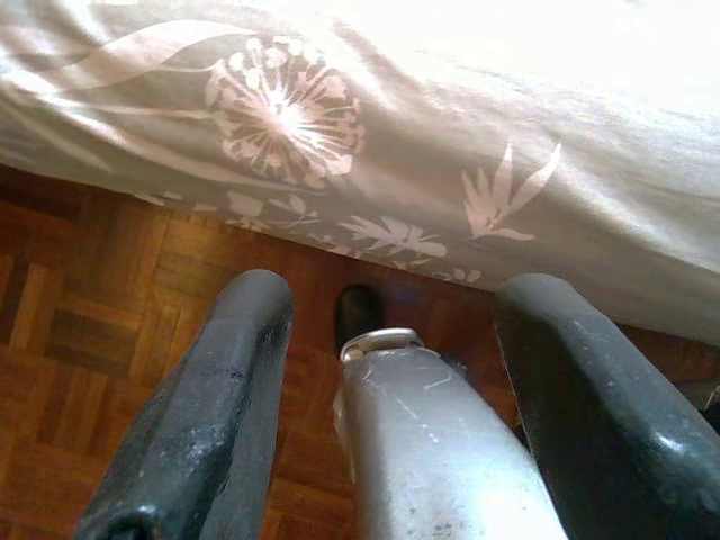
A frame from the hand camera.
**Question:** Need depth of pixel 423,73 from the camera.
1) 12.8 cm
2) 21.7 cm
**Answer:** 2) 21.7 cm

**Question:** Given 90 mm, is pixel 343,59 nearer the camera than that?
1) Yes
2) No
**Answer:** 2) No

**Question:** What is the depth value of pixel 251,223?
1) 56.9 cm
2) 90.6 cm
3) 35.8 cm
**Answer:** 3) 35.8 cm

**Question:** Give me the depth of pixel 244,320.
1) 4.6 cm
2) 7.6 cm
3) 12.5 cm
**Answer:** 2) 7.6 cm

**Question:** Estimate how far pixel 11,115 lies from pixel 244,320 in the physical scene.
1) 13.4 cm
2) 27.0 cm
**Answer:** 2) 27.0 cm

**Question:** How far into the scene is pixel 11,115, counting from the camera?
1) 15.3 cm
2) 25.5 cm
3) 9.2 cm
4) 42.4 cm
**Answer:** 2) 25.5 cm

